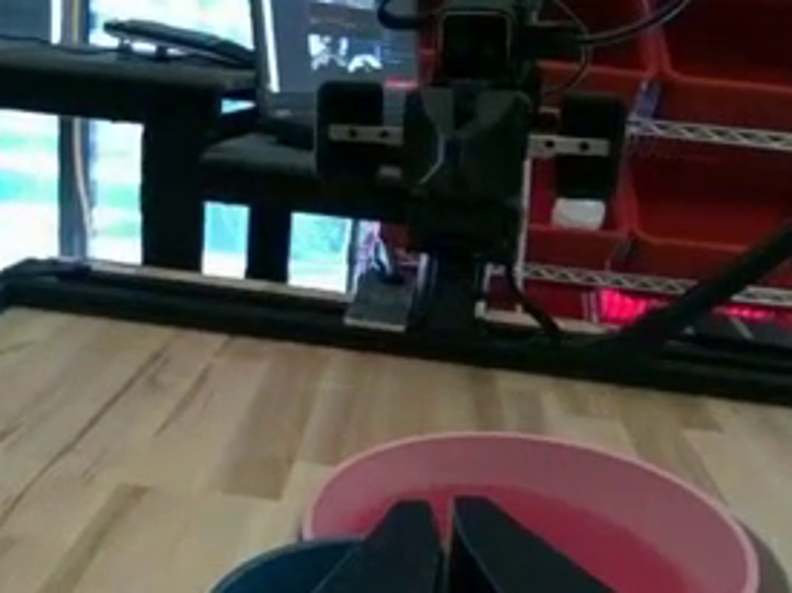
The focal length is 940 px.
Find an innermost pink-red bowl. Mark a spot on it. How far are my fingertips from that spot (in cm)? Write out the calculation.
Where the fingertips would meet: at (432, 554), depth ≈ 11.0 cm
Innermost pink-red bowl: at (635, 525), depth ≈ 35.3 cm
Ahead = object depth - fingertip depth = 35.3 - 11.0 = 24.3 cm
Right of the fingertips ≈ 9.9 cm
Down from the fingertips ≈ 3.2 cm
Total distance = √(ahead² + right² + down²) = √(24.3² + 9.9² + 3.2²) = 26.4 cm
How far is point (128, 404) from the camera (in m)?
0.61
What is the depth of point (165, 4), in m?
3.18
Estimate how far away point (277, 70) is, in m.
1.18
